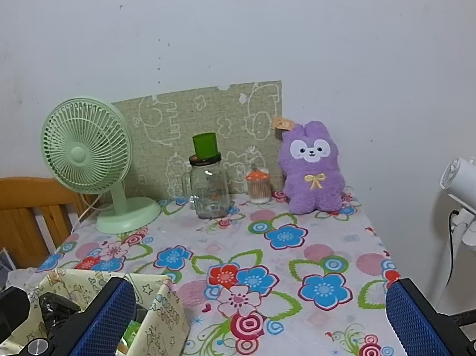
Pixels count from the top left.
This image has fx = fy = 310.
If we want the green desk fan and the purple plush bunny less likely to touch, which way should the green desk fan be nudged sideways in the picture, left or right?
left
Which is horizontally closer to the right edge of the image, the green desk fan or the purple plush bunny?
the purple plush bunny
